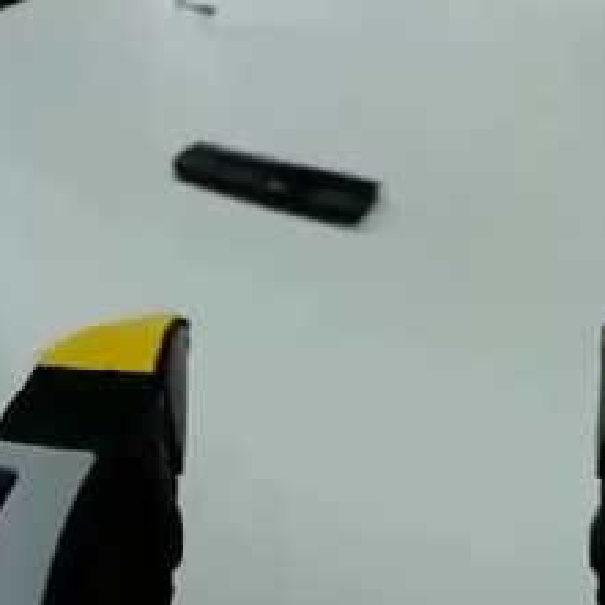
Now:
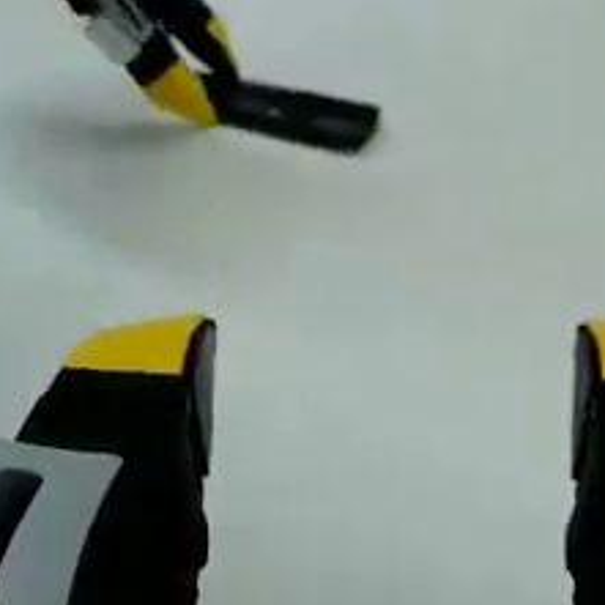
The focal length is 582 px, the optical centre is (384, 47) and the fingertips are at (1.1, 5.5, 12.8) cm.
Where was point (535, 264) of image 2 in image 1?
[533, 314]
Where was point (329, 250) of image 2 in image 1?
[333, 312]
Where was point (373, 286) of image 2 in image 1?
[376, 343]
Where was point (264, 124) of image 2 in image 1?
[265, 196]
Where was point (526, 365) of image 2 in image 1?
[526, 404]
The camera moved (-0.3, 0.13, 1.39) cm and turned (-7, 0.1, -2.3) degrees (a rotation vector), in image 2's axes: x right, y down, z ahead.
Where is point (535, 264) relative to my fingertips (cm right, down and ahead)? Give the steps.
Same point in image 1: (533, 314)
Lens distortion: too large to triangulate
Estimated depth: about 25.6 cm
Right of the camera: about 7.1 cm
Down from the camera: about 10.3 cm
From the fingertips = (right, down, depth) - fingertips = (7.1, 10.3, 25.6) - (1.1, 5.5, 12.8) = (6.0, 4.8, 12.8) cm
Would the fingertips close on that exact spot? no
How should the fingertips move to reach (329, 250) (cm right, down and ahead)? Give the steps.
Same point in image 1: (333, 312)
Lens distortion: too large to triangulate
Estimated depth: about 26.9 cm
Right of the camera: about -2.7 cm
Down from the camera: about 9.8 cm
From the fingertips = (right, down, depth) - fingertips = (-2.7, 9.8, 26.9) - (1.1, 5.5, 12.8) = (-3.8, 4.3, 14.1) cm
Would the fingertips close on that exact spot? no
